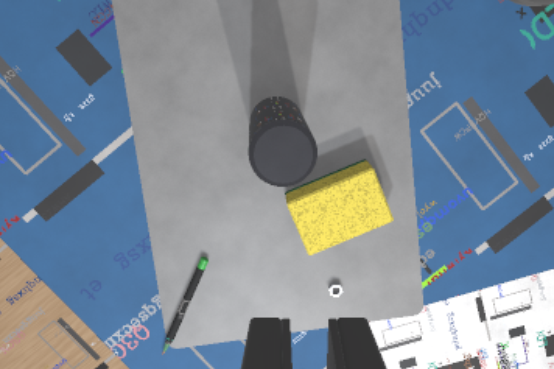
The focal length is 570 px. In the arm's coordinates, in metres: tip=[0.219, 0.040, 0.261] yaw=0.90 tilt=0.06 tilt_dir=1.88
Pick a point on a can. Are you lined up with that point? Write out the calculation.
Can: at (280, 142)
Where the gripper would land: (271, 132)
Error right in the image: about 0.007 m
Error up in the image: about -0.007 m
Image right, in the arm's axes = (cos(yaw), sin(yaw)) = (cos(0.90), sin(0.90)) = (0.622, 0.783)
Image up, in the arm's axes = (-sin(yaw), cos(yaw)) = (-0.783, 0.622)
Move = error right * image right + error up * image up = 0.007 * (0.622, 0.783) + (-0.007) * (-0.783, 0.622) = (0.010, 0.001) m
New position = tip + move = (0.219, 0.040) + (0.010, 0.001) = (0.229, 0.041) m
Length of the move = sqrt(0.010^2 + 0.001^2) = 0.010 m
Lined up (within 0.02 m)? 0.010 < 0.02, so yes
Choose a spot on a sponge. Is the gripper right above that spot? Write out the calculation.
Sponge: at (338, 206)
Where the gripper would land: (271, 132)
Error right in the image: about 0.069 m
Error up in the image: about -0.091 m
Image right, in the arm's axes = (cos(yaw), sin(yaw)) = (cos(0.90), sin(0.90)) = (0.622, 0.783)
Image up, in the arm's axes = (-sin(yaw), cos(yaw)) = (-0.783, 0.622)
Move = error right * image right + error up * image up = 0.069 * (0.622, 0.783) + (-0.091) * (-0.783, 0.622) = (0.114, -0.003) m
New position = tip + move = (0.219, 0.040) + (0.114, -0.003) = (0.333, 0.037) m
Length of the move = sqrt(0.114^2 + (-0.003)^2) = 0.114 m
Lined up (within 0.02 m)? 0.114 >= 0.02, so no
